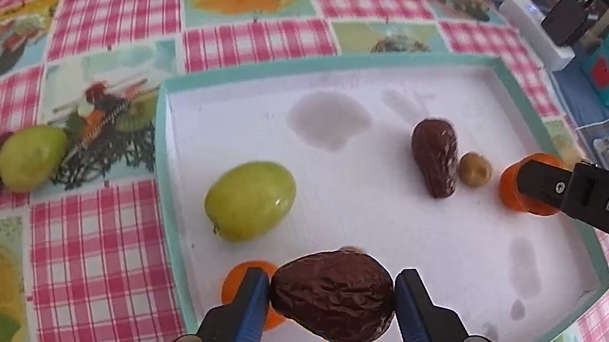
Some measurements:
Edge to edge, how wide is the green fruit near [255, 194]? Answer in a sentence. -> It measures about 4.7 cm.
